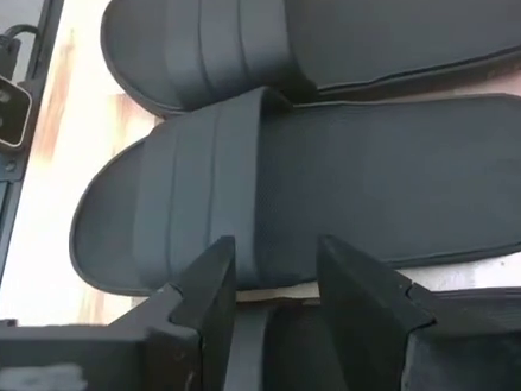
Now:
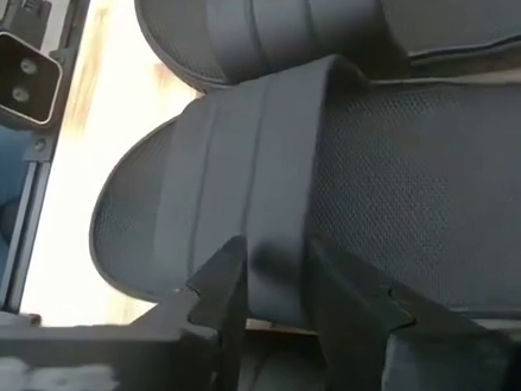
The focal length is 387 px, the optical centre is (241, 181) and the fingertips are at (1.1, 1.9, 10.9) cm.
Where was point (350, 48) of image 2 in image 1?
[274, 82]
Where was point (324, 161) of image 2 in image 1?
[264, 169]
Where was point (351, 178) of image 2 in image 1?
[285, 181]
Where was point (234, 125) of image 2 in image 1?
[190, 141]
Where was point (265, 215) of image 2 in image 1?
[225, 214]
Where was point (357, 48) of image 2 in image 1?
[279, 82]
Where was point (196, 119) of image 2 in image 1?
[162, 139]
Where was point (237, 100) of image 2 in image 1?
[195, 122]
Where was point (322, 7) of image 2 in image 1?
[252, 52]
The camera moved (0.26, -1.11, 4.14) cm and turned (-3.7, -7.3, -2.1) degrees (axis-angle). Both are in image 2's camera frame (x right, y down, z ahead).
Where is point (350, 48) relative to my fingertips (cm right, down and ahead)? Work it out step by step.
Match in image 1: (274, 82)
Lens distortion: small
Without the rotation = (274, 82) rotated by (3.7, 7.3, 2.1) degrees = (330, 55)
Parallax in x = 330 − 350 = -20 px
Pixels from centre = 330 − 241 = 89 px
Depth = (focal length × move right − pixels from centre × move ahead) / parallax = (387 × 0.26 − 89 × 4.14) / (-20) = (100.62 − 368.46) / (-20) = -267.84 / (-20) = 13.4 cm
Right of the camera = (x − centre x) × depth / focal length = (350 − 241) × 13.4 / 387 = 3.8 cm
Down from the camera = (y − centre y) × depth / focal length = (48 − 181) × 13.4 / 387 = -4.6 cm
Offset = (right, down, depth) − fingertips = (3.8, -4.6, 13.4) − (1.1, 1.9, 10.9) = (2.7, -6.5, 2.5) cm
Between the fingers? no
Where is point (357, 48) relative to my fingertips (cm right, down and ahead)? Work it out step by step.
Match in image 1: (279, 82)
Lens distortion: small
Without the rotation = (279, 82) rotated by (3.7, 7.3, 2.1) degrees = (335, 55)
Parallax in x = 335 − 357 = -22 px
Pixels from centre = 335 − 241 = 94 px
Depth = (focal length × move right − pixels from centre × move ahead) / parallax = (387 × 0.26 − 94 × 4.14) / (-22) = (100.62 − 389.16) / (-22) = -288.54 / (-22) = 13.1 cm
Right of the camera = (x − centre x) × depth / focal length = (357 − 241) × 13.1 / 387 = 3.9 cm
Down from the camera = (y − centre y) × depth / focal length = (48 − 181) × 13.1 / 387 = -4.5 cm
Offset = (right, down, depth) − fingertips = (3.9, -4.5, 13.1) − (1.1, 1.9, 10.9) = (2.8, -6.4, 2.2) cm
Between the fingers? no
